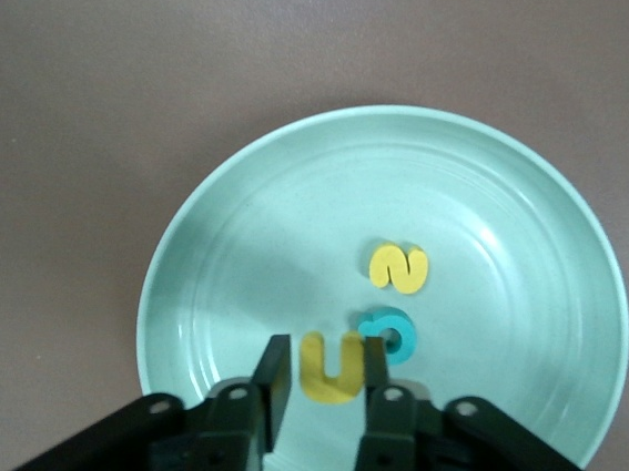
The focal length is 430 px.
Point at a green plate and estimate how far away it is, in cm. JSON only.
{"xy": [518, 313], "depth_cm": 19.2}
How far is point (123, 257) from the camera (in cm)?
19.4
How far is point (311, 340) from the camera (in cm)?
14.8
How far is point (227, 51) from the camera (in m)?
0.181
